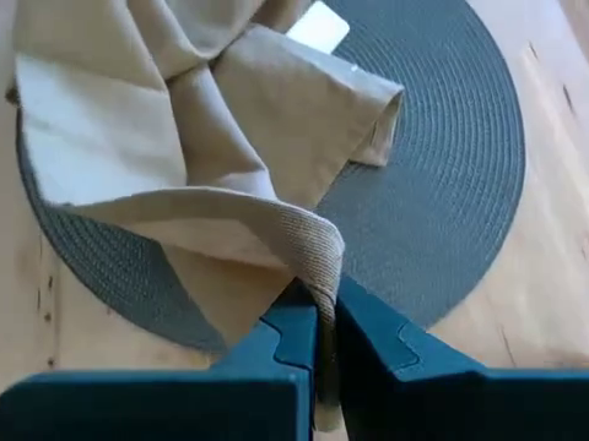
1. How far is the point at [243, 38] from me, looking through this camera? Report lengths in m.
~0.285 metres.
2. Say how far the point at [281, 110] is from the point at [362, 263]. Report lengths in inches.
~4.7 inches.
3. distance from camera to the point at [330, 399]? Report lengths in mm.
~90 millimetres.
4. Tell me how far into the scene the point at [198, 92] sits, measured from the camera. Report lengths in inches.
~10.0 inches.
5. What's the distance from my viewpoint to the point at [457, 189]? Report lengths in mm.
~290 millimetres.
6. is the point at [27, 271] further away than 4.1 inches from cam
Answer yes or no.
Yes.
